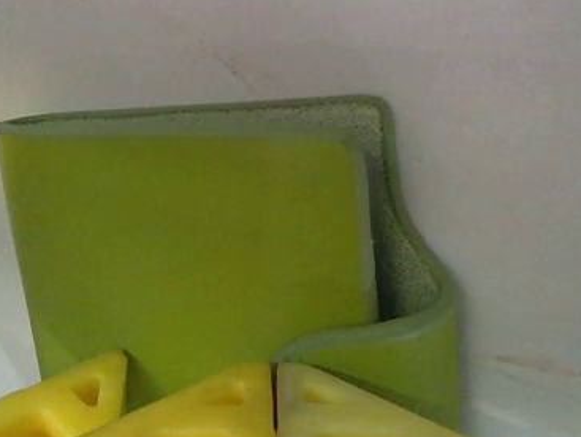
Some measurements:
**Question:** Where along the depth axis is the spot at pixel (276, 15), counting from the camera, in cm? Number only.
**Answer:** 9.7

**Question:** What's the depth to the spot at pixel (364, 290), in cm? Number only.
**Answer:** 9.0

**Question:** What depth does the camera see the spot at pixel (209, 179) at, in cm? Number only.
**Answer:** 9.4

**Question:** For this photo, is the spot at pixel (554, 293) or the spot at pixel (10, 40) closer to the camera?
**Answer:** spot at pixel (554, 293)

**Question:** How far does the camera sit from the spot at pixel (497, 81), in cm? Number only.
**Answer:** 8.5

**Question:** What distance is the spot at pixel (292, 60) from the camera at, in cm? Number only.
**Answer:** 9.8

